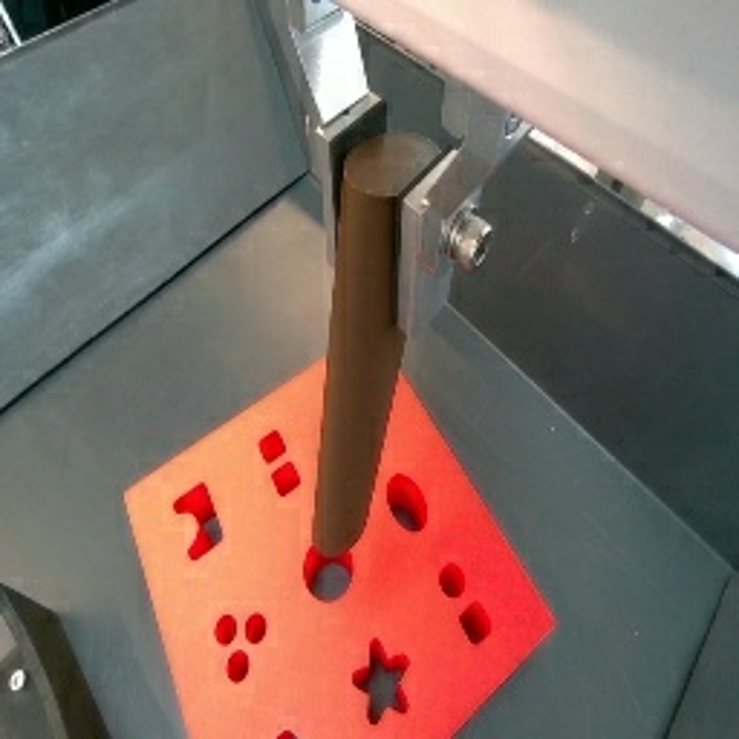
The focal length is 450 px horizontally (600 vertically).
Please report the distance between the lens and the peg at <353, 347>. Reply in plain English.
Answer:
0.149 m from the camera.
Tell me how far into the scene the red block at <261, 564> sits, measured from the camera. Reply in plain English.
Answer:
Roughly 0.318 m.
Is the surface at <85, 194> or is the surface at <359, 88> the farther one from the camera? Reply in plain English.
Answer:
The surface at <85, 194> lies farther out.
how far away is the surface at <521, 307> from the camera in this shot
Reply in plain English.
Answer:
The surface at <521, 307> sits about 0.427 m away.
Find the depth of the surface at <119, 347>. Reply in plain English.
Answer:
It's roughly 0.459 m from the lens.
Ranking the surface at <255, 62> and the surface at <422, 521> by distance from the camera, which comes out farther? Reply in plain English.
Answer:
I'd go with the surface at <255, 62>.
